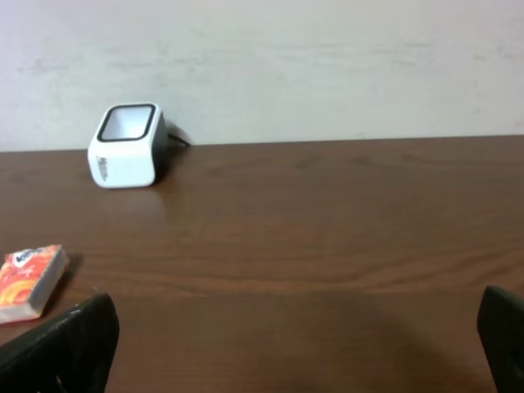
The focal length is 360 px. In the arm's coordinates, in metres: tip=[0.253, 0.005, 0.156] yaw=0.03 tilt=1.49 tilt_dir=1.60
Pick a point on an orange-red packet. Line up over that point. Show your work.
Orange-red packet: at (12, 299)
Where the gripper would land: below the picture
Gap right in the picture ~ -0.239 m
Gap up in the picture ~ 0.143 m
Picture right, in the arm's axes = (cos(yaw), sin(yaw)) = (cos(0.03), sin(0.03)) = (1.000, 0.030)
Picture up, in the arm's axes = (-sin(yaw), cos(yaw)) = (-0.030, 1.000)
Move = gap right * picture right + gap up * picture up = -0.239 * (1.000, 0.030) + 0.143 * (-0.030, 1.000) = (-0.243, 0.136) m
Goal = tip + move = (0.253, 0.005) + (-0.243, 0.136) = (0.010, 0.141) m
Length of the move = sqrt((-0.243)**2 + 0.136**2) = 0.278 m
Already lined up (within 0.02 m)? 0.278 >= 0.02, so no
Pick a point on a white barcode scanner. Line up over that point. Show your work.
White barcode scanner: at (128, 146)
Where the gripper would land: below the picture
Gap right in the picture ~ -0.226 m
Gap up in the picture ~ 0.377 m
Picture right, in the arm's axes = (cos(yaw), sin(yaw)) = (cos(0.03), sin(0.03)) = (1.000, 0.030)
Picture up, in the arm's axes = (-sin(yaw), cos(yaw)) = (-0.030, 1.000)
Move = gap right * picture right + gap up * picture up = -0.226 * (1.000, 0.030) + 0.377 * (-0.030, 1.000) = (-0.237, 0.370) m
Goal = tip + move = (0.253, 0.005) + (-0.237, 0.370) = (0.016, 0.375) m
Length of the move = sqrt((-0.237)**2 + 0.370**2) = 0.439 m
Already lined up (within 0.02 m)? 0.439 >= 0.02, so no
